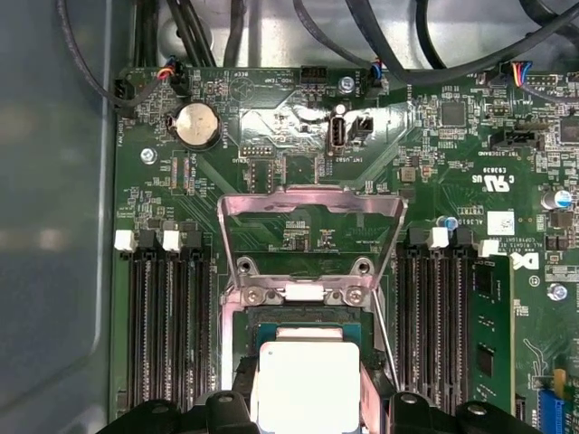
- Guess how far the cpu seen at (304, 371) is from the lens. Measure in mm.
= 151
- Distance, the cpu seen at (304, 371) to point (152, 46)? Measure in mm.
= 179
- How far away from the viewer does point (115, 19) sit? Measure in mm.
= 173
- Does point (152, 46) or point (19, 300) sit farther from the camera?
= point (152, 46)
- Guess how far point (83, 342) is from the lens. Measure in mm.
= 151
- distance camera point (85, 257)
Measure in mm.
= 152
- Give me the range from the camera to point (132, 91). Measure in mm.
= 170
